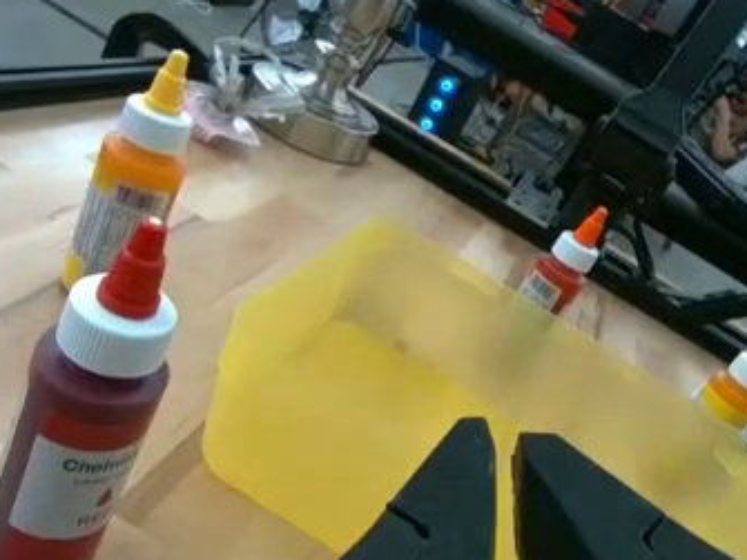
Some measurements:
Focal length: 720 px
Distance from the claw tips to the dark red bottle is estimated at 0.142 m.
